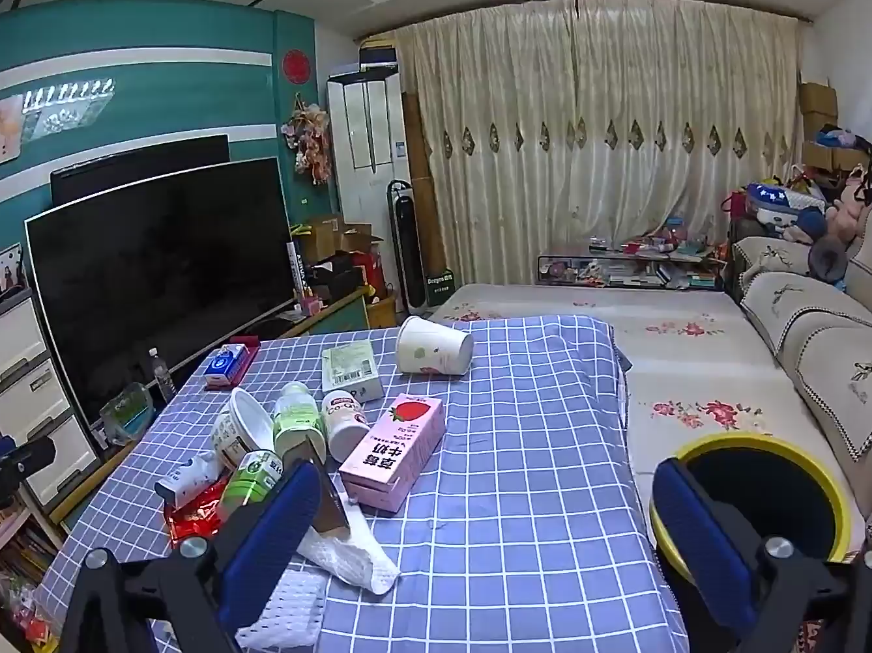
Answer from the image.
1. Is the paper cup at pixel (426, 348) found to the left or right of the dark TV at pixel (169, 263) in this wrist-cam image?
Right.
2. At a 9 centimetres opening, is the paper cup at pixel (426, 348) narrow enough for the gripper fingers? (yes/no)
Yes.
3. Toward the dark TV at pixel (169, 263): does the paper cup at pixel (426, 348) go closer to the camera or farther from the camera?
Farther.
